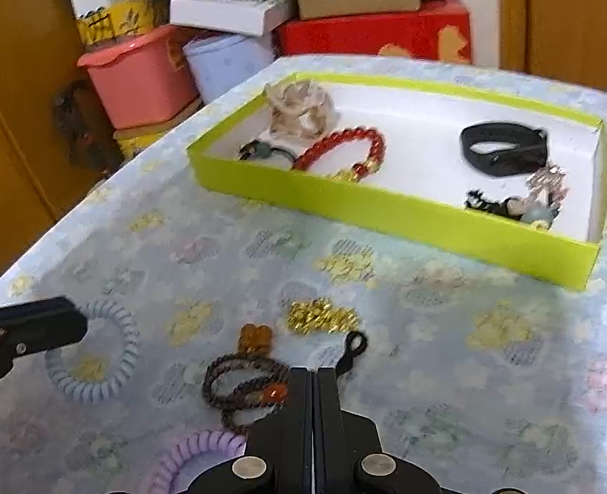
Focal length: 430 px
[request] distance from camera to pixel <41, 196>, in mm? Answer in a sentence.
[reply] It's 795 mm away.
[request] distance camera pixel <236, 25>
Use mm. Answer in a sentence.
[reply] It's roughly 737 mm from the lens.
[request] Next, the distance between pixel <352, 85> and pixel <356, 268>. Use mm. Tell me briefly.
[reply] roughly 204 mm
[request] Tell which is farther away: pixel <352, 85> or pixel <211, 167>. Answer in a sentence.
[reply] Pixel <352, 85> is more distant.
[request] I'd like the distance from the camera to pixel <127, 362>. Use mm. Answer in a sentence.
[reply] It's 203 mm away.
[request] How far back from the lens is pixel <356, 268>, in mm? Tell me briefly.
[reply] 229 mm, roughly.
